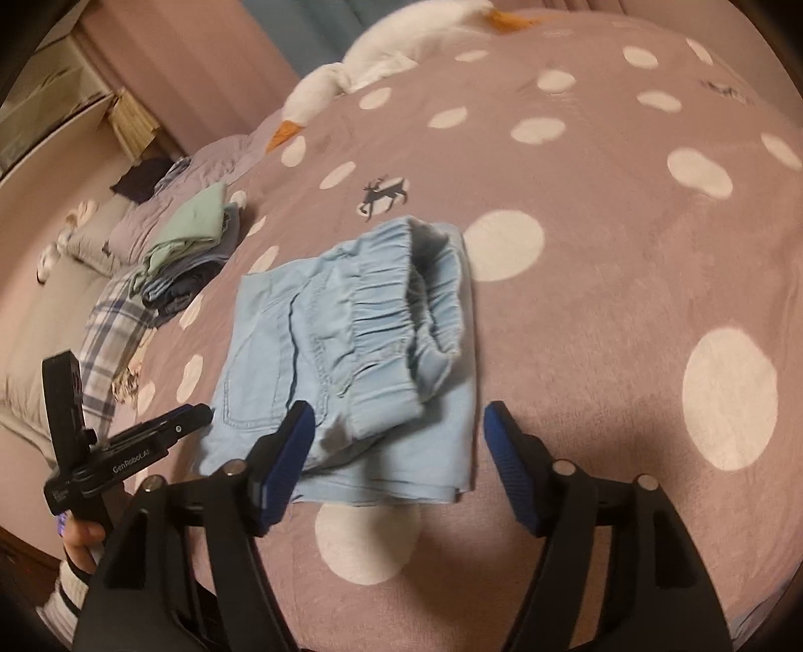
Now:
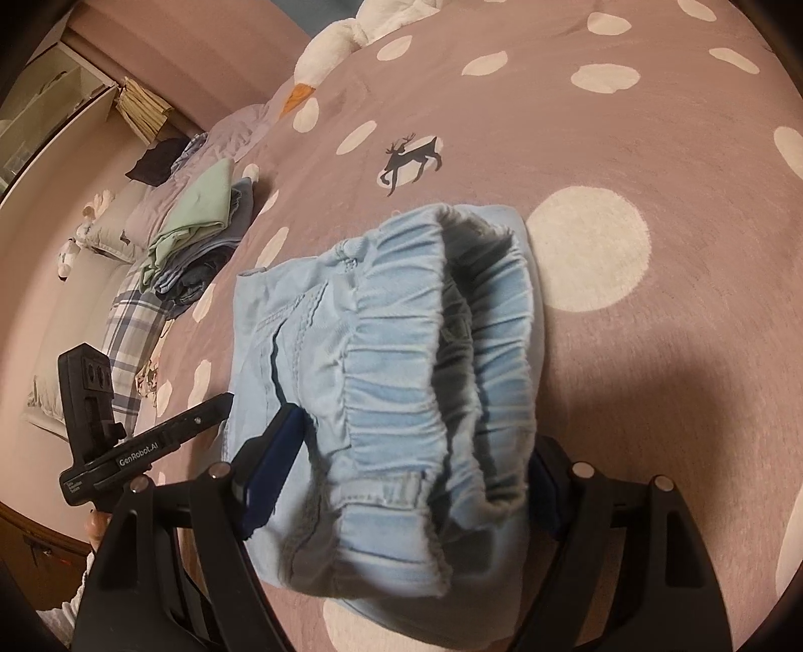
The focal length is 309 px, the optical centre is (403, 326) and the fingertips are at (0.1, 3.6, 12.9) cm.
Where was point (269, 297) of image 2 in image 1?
[274, 288]
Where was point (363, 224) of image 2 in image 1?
[351, 236]
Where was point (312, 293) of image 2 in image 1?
[320, 276]
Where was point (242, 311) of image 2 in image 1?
[246, 302]
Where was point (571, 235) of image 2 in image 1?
[491, 240]
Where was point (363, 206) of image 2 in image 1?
[346, 229]
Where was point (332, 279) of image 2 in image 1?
[336, 264]
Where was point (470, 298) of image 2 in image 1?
[425, 274]
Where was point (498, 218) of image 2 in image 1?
[444, 232]
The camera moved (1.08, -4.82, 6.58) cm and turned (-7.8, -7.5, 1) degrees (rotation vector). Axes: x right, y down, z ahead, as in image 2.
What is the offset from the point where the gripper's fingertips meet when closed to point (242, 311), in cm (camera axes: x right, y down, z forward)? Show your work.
Match in image 1: (246, 302)
Lens distortion: noticeable, but triangulation still works here
Corrected for the turn = (246, 302) rotated by (7.8, 7.5, -1) degrees = (291, 264)
Shift in x = 291 - 242 = 49 px
Pixels from centre = 291 - 403 = -112 px
Depth = (focal length * move right - pixels from centre * move ahead) / shift = (309 * 1.08 - (-112) * 6.58) / 49 = (333.72 - (-736.96)) / 49 = 1070.68 / 49 = 21.9 cm
Right of the camera: about -12.7 cm
Down from the camera: about -1.2 cm
Offset = (right, down, depth) - fingertips = (-12.7, -1.2, 21.9) - (0.1, 3.6, 12.9) = (-12.8, -4.8, 9.0) cm
Between the fingers? no
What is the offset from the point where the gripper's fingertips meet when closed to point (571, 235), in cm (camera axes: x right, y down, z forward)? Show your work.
Match in image 1: (491, 240)
Lens distortion: too large to triangulate
Estimated depth: about 12.3 cm
Right of the camera: about 7.8 cm
Down from the camera: about -4.2 cm
Offset = (right, down, depth) - fingertips = (7.8, -4.2, 12.3) - (0.1, 3.6, 12.9) = (7.7, -7.8, -0.6) cm
Between the fingers? no
